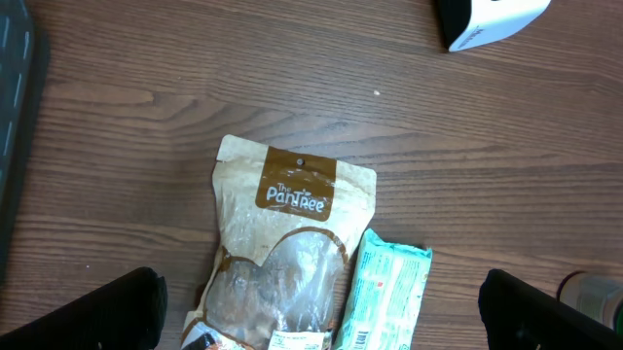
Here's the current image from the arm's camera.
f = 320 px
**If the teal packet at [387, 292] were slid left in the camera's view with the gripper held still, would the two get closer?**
Yes

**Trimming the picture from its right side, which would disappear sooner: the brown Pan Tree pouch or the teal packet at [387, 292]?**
The teal packet

